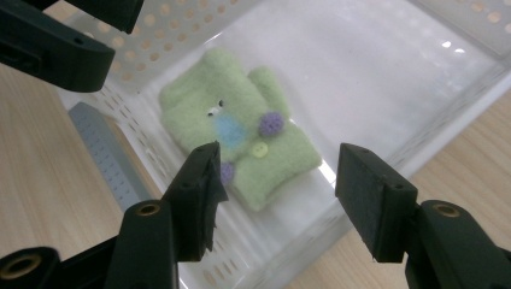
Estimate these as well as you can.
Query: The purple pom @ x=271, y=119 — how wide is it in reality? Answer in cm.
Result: 1.5 centimeters
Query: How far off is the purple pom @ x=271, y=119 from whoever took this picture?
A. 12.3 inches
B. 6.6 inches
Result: B
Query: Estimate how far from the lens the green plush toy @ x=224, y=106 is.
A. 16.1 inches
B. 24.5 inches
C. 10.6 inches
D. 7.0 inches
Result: D
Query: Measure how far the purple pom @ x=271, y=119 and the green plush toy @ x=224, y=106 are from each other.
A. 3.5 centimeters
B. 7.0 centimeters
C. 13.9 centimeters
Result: A
